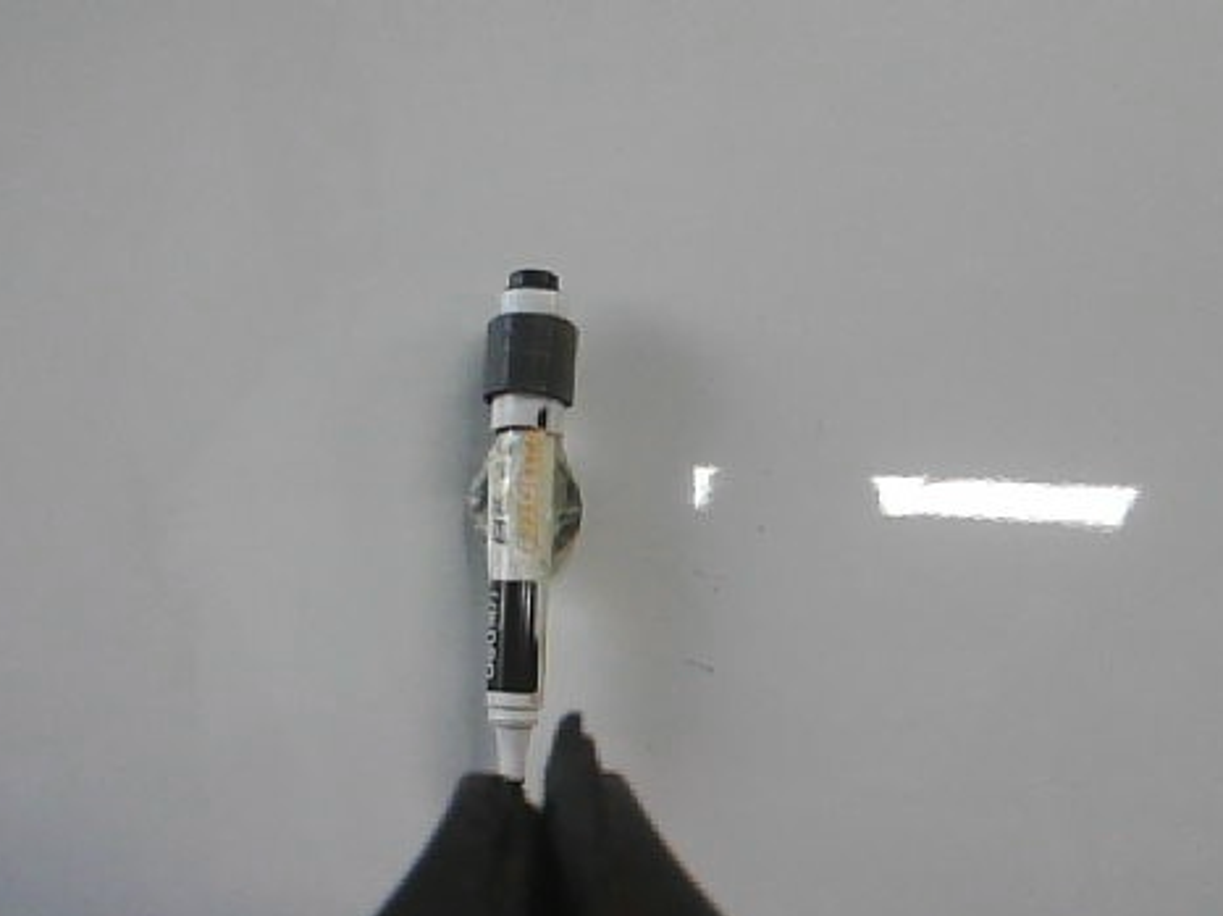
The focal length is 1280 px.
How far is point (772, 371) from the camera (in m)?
0.359
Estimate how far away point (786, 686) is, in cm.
35.5
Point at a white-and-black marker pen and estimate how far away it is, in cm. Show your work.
Location: (526, 499)
Edges: (526, 271), (526, 762)
Span in the image = 762 - 271 = 491 px
Real span ≈ 12.8 cm
Distance from the camera = focal length * real span / span in the image = 1280 * 12.8 / 491 = 33.4 cm
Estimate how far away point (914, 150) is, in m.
0.359
